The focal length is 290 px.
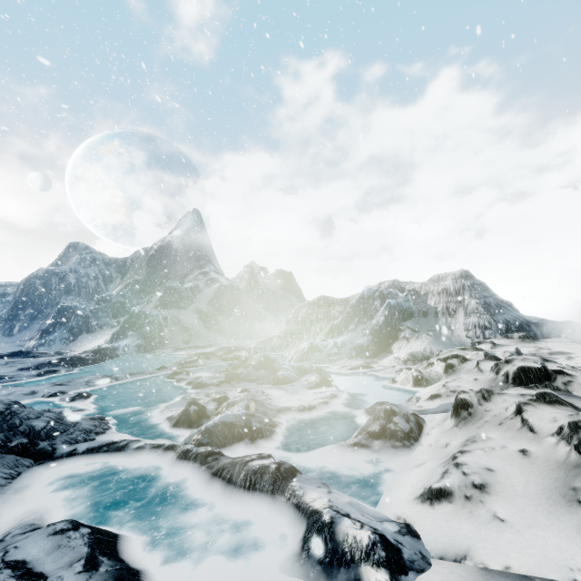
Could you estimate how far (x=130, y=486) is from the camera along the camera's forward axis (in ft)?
17.9

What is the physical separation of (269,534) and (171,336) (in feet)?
136

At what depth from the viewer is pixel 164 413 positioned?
353 inches

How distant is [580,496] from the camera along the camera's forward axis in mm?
3025

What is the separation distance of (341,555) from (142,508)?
11.6ft

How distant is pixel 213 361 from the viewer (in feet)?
68.5

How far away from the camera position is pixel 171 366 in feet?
63.9

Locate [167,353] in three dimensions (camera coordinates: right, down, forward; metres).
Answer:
(-13.88, 7.12, 32.78)

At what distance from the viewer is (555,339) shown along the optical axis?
50.2 ft

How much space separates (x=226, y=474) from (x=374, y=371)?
34.0 ft

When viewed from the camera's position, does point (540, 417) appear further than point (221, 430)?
No

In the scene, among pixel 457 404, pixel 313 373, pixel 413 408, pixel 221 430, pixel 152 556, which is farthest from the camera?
pixel 313 373

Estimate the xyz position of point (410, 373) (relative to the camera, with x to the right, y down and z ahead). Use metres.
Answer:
(4.43, 3.06, 10.70)

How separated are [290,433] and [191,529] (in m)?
3.54

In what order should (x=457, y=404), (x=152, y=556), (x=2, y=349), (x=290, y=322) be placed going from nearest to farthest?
(x=152, y=556) → (x=457, y=404) → (x=290, y=322) → (x=2, y=349)

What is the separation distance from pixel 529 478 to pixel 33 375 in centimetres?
2592

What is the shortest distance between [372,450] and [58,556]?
4.82 metres

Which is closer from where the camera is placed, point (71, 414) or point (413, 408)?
point (413, 408)

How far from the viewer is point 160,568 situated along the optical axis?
3.44m

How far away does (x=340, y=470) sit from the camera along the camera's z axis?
529 centimetres

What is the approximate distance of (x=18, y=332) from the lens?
7156cm

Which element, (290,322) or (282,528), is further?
(290,322)

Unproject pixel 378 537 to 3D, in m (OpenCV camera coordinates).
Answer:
(0.92, 2.60, 3.05)
